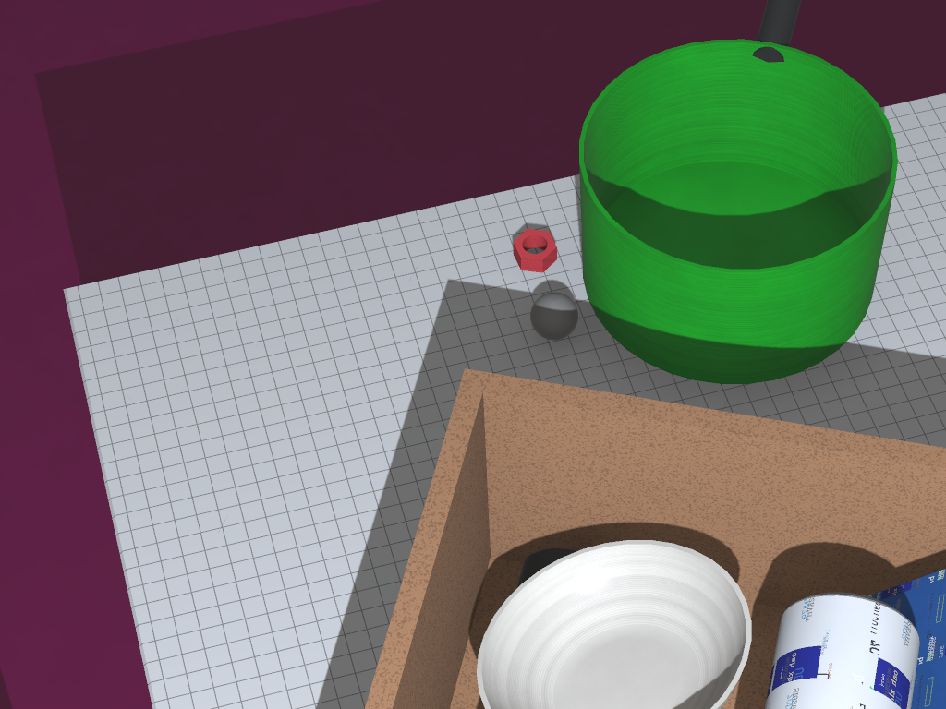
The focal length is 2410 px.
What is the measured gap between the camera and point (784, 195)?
5.380 feet

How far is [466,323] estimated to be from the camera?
5.199ft

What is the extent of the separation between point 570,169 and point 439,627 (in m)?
1.639

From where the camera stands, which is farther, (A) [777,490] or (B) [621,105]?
(B) [621,105]

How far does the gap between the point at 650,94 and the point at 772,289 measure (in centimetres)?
19.2

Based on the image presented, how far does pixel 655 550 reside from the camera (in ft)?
4.441

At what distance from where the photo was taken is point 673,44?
3.034 metres

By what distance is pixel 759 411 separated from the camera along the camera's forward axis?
5.030ft

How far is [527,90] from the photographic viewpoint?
2.992 m

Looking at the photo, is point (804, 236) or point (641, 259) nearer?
point (641, 259)

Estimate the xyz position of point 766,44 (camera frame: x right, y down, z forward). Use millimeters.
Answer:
(192, -203, 1573)

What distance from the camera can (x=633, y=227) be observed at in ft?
5.335

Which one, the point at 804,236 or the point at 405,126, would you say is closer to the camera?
the point at 804,236

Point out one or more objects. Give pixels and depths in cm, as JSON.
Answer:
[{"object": "ball", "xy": [553, 316], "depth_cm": 155.0}]

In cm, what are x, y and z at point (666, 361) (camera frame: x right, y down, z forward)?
(12.4, 0.4, 154.6)

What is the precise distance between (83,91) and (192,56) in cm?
14.5

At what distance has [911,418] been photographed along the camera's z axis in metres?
1.526

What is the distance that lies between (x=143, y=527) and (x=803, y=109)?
514 millimetres
